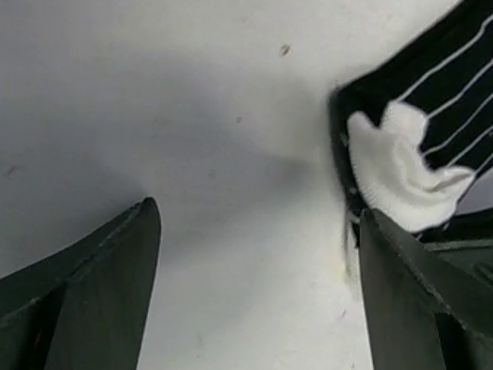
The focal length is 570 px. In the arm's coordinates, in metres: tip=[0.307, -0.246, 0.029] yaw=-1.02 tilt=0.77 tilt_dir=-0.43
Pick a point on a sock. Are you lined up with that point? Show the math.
Sock: pixel (426, 123)
Going straight down, the gripper lands at: (215, 186)
Offset right in the image ≈ 0.077 m
Offset up in the image ≈ 0.002 m
Image right, in the arm's axes = (cos(yaw), sin(yaw)) = (cos(-1.02), sin(-1.02)) = (0.523, -0.852)
Image up, in the arm's axes = (-sin(yaw), cos(yaw)) = (0.852, 0.523)
Move = offset right × image right + offset up × image up = 0.077 × (0.523, -0.852) + 0.002 × (0.852, 0.523) = (0.042, -0.065) m
New position = tip + move = (0.307, -0.246) + (0.042, -0.065) = (0.349, -0.311) m
Length of the move = √(0.042² + (-0.065)²) = 0.077 m
Lined up (within 0.02 m)? 0.077 ≥ 0.02, so no
